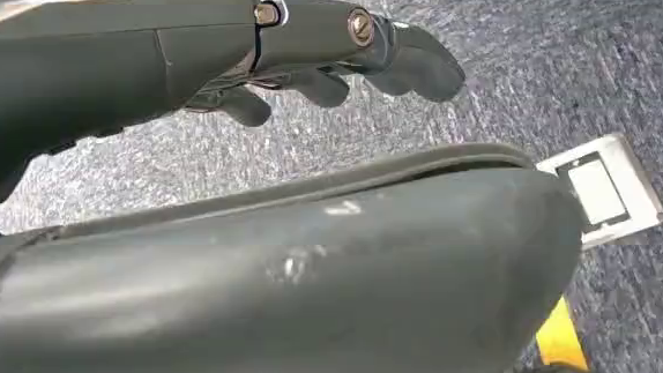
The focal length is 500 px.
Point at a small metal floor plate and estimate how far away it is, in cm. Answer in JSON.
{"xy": [596, 166], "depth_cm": 62.0}
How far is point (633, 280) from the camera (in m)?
0.571
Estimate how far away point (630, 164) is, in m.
0.604
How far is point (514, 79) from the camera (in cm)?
70.6
